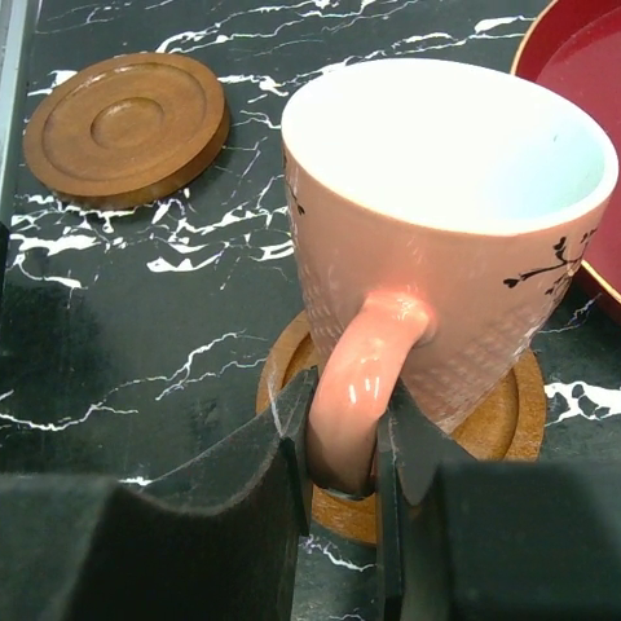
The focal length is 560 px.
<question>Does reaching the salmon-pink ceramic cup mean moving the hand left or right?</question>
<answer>Right.</answer>
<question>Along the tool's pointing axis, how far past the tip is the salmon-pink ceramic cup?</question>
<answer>2.1 inches.</answer>
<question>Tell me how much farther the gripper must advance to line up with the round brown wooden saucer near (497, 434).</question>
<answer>0.6 inches.</answer>
